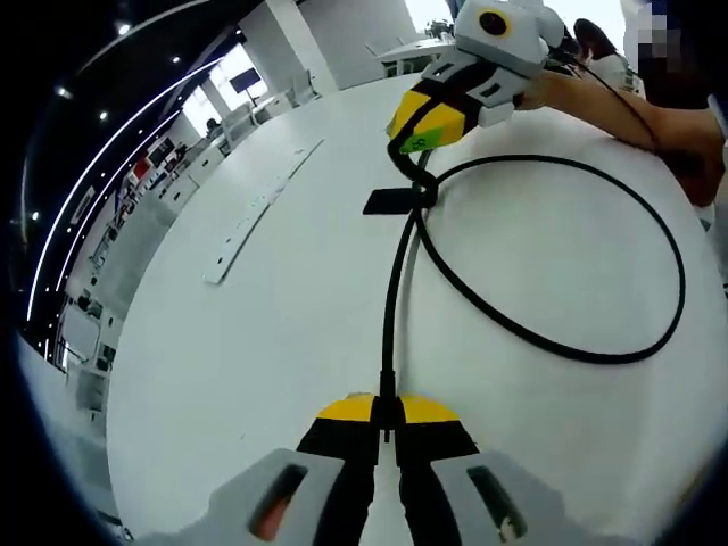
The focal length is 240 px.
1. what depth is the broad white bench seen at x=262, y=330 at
Along the camera's viewing axis, the broad white bench seen at x=262, y=330 is 17.9 cm out.
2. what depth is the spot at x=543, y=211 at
Along the camera's viewing axis, the spot at x=543, y=211 is 15.1 cm out.
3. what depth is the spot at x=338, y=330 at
Along the camera's viewing axis, the spot at x=338, y=330 is 15.7 cm out.
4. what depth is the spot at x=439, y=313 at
Along the camera's viewing axis, the spot at x=439, y=313 is 14.1 cm out.
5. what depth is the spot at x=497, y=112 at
Along the camera's viewing axis, the spot at x=497, y=112 is 12.9 cm out.
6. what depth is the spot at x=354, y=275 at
Along the camera's viewing axis, the spot at x=354, y=275 is 17.6 cm out.
